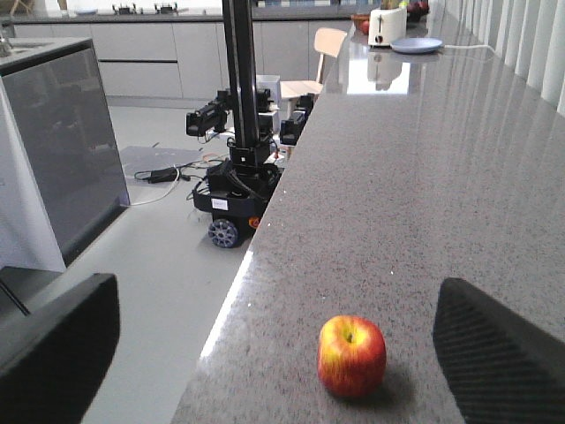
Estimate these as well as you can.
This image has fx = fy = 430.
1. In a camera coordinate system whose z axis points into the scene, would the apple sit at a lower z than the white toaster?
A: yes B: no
A: yes
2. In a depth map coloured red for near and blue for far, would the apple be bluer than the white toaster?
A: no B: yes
A: no
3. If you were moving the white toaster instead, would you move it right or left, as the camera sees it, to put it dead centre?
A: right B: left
B: left
